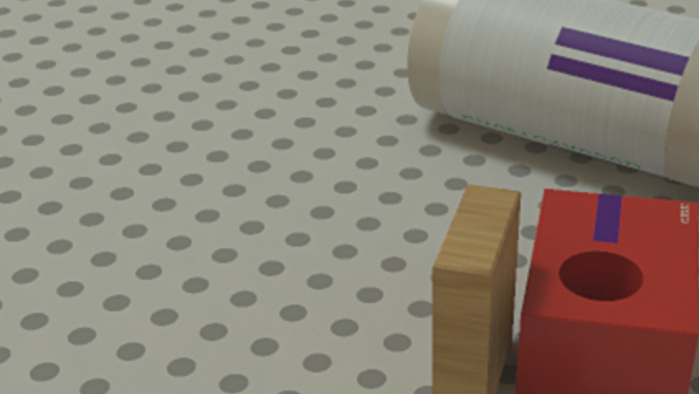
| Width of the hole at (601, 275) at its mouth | 0.026 m |
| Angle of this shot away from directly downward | 57° |
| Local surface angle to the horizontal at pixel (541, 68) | 65° |
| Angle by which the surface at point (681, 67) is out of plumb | 50° |
